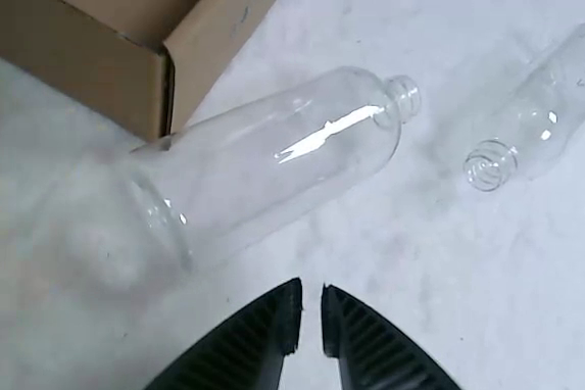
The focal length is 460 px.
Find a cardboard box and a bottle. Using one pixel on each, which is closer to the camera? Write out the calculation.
Cardboard box: at (139, 60), depth ≈ 13.0 cm
Bottle: at (527, 132), depth ≈ 21.4 cm
Compare the depths: 13.0 < 21.4
Answer: cardboard box
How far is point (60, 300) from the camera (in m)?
0.15
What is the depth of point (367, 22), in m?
0.23
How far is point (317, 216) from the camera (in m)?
0.19
